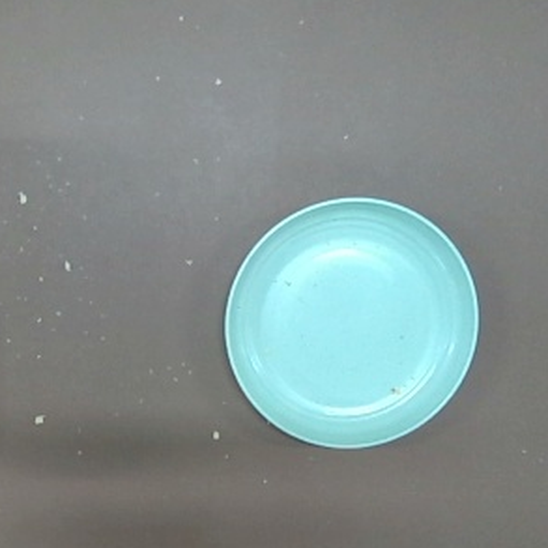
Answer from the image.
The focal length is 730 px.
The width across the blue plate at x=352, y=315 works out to 19.6 cm.
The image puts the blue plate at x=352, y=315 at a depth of 58.5 cm.
